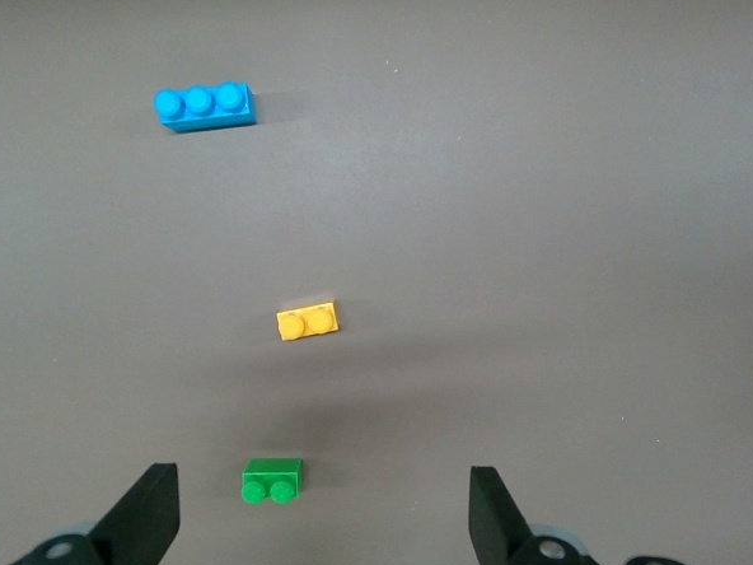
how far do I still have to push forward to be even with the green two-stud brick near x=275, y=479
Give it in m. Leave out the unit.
0.380

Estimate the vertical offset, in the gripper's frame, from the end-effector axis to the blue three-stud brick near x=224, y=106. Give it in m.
up 0.220

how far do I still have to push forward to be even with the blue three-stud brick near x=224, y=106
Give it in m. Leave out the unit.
0.359

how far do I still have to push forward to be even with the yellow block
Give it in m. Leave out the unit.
0.371

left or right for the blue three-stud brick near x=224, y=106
left

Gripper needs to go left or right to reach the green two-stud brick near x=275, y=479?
left

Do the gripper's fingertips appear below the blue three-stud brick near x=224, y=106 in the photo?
yes

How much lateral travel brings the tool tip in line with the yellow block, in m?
left 0.035

